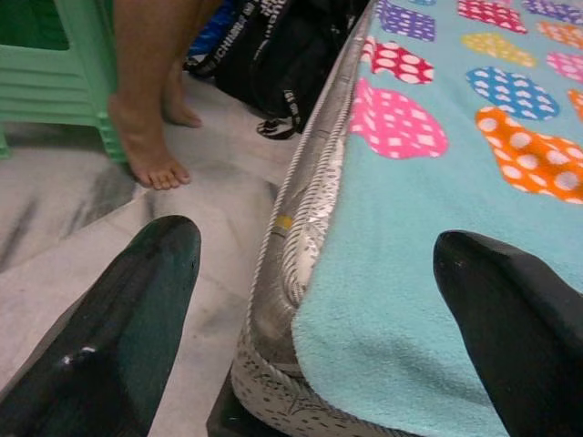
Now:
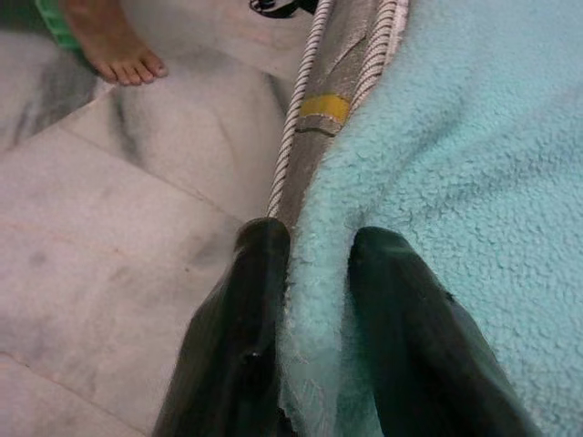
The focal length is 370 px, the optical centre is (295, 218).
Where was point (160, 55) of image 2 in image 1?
[186, 167]
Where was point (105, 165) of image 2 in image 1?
hidden
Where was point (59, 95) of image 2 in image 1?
[107, 196]
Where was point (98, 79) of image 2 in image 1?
[137, 185]
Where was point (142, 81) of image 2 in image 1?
[171, 186]
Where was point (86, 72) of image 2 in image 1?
[129, 179]
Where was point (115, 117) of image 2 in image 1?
[147, 214]
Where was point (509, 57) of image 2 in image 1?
[356, 205]
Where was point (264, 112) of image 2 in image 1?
[264, 211]
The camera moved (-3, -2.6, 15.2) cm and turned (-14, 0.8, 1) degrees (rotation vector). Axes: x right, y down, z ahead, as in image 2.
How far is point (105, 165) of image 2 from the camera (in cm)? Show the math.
Match in image 1: hidden, so can't triangulate
Estimated depth ≈ 60.4 cm
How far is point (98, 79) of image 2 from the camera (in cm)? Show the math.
Match in image 1: (137, 185)
Lens distortion: small
Corrected for the turn = (137, 185) rotated by (14, -0.8, -1) degrees = (121, 92)
Shift in x = 121 − 98 = 23 px
Pixels from centre = 121 − 295 = -174 px
Depth = (focal length × move right − pixels from centre × move ahead) / shift = (370 × (-3) − (-174) × 15.2) / 23 = (-1110 − (-2644.8)) / 23 = 1534.8 / 23 = 66.7 cm
